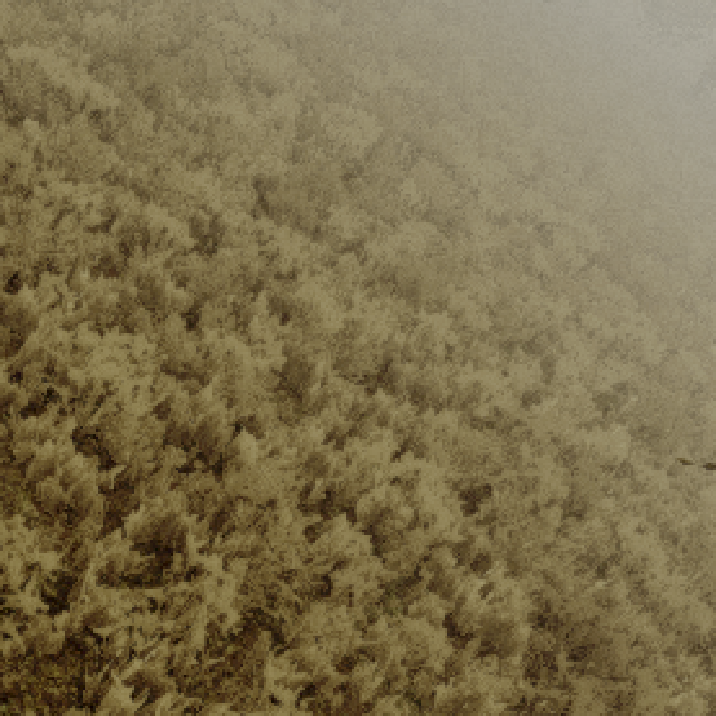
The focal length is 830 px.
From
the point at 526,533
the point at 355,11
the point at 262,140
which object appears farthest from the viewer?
the point at 355,11

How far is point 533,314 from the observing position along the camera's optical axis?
9.71 m

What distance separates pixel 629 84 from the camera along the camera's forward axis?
92.0 feet

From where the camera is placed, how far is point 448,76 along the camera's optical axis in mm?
15689

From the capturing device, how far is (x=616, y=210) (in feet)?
45.5

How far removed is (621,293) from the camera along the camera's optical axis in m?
11.6

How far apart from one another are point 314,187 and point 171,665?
5.44 metres

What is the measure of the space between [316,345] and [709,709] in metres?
3.72

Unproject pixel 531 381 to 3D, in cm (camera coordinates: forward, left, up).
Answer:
(868, -173, -17)

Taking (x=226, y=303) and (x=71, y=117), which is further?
(x=71, y=117)

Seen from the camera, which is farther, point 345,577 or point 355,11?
point 355,11

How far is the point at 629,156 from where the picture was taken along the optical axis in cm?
2005

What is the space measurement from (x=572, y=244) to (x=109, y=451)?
7978 millimetres

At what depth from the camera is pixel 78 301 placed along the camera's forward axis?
19.4ft

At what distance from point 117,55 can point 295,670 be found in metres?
6.57

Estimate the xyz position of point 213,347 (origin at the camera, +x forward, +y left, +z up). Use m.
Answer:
(6.49, 1.15, 0.12)

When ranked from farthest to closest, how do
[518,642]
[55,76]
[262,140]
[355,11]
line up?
[355,11] > [262,140] > [55,76] > [518,642]

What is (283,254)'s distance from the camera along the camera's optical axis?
23.8 feet

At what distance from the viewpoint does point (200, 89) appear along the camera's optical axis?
9.33 metres

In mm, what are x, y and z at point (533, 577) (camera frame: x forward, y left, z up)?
(6307, -1220, -1498)

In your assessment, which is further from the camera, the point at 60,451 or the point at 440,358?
the point at 440,358

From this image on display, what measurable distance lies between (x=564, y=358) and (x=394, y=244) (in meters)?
2.18
